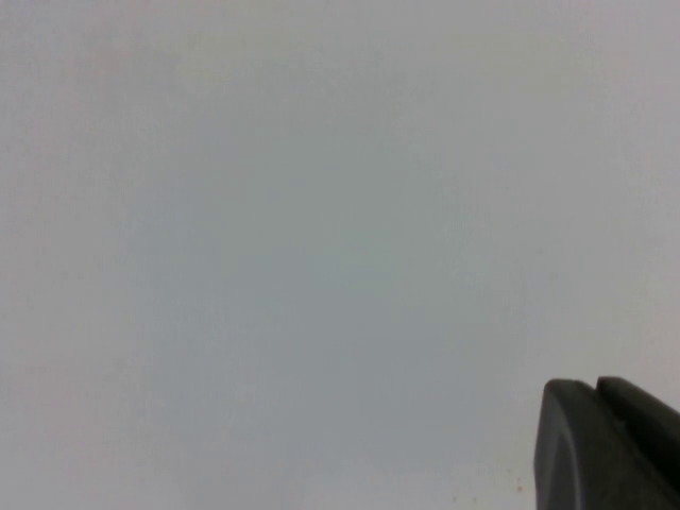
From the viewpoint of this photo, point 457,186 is 316 mm away.
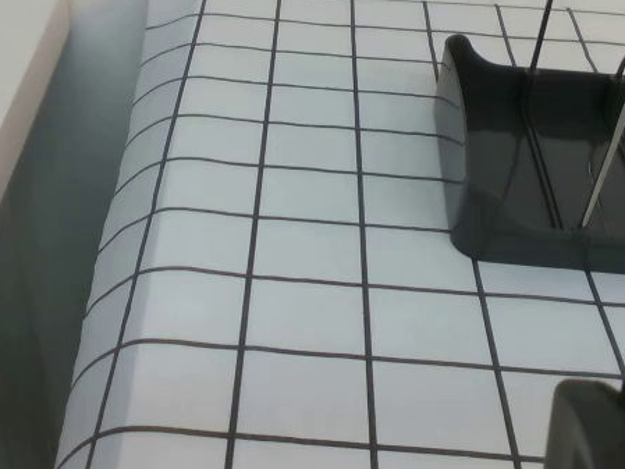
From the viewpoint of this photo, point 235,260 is 375 mm away.
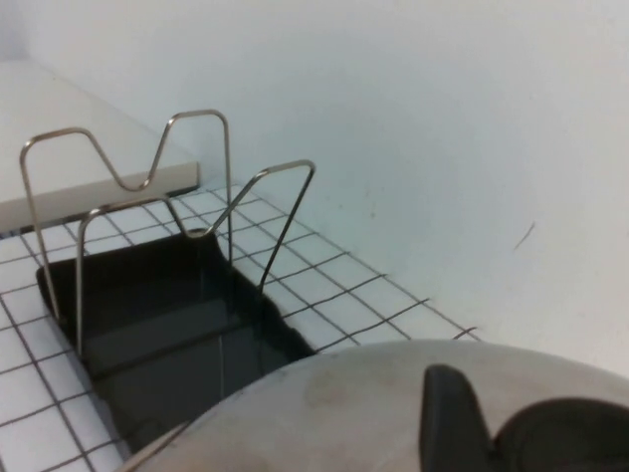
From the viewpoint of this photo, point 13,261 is 556 mm away.
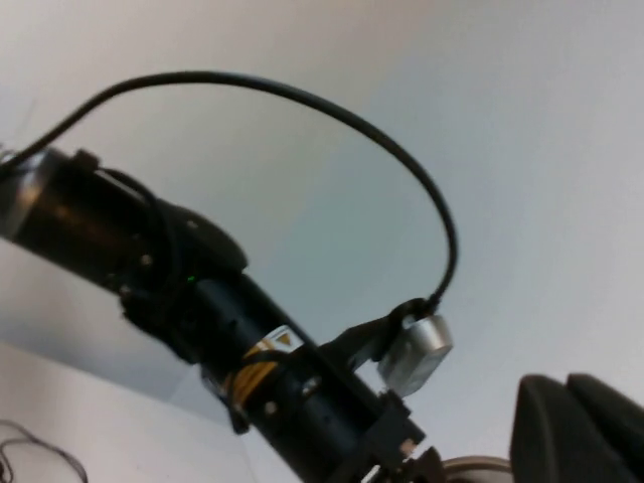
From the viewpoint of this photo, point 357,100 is 869 mm away.
